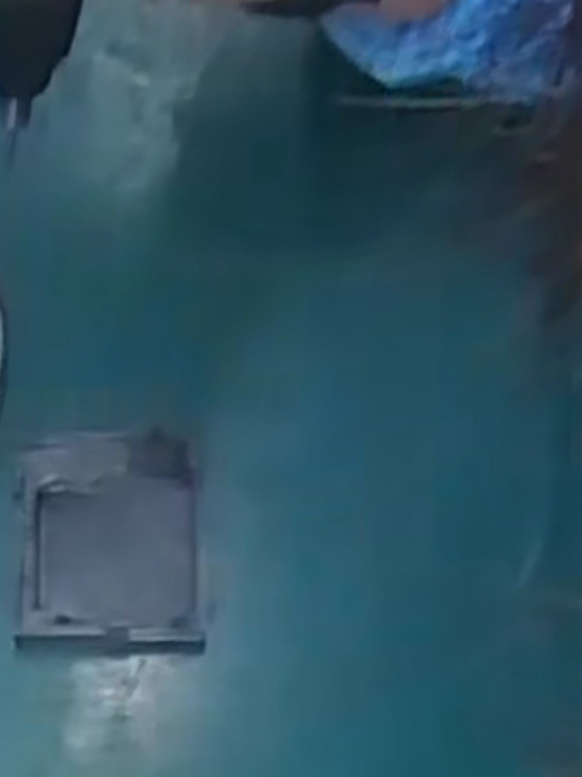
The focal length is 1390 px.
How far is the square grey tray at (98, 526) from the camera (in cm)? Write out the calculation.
Endpoints: (109, 433), (109, 651)
Physical span ~ 7.0 cm
Apparent span = 651 - 433 = 218 px
Distance from the camera = focal length * physical span / apparent span = 1390 * 7.0 / 218 = 44.6 cm
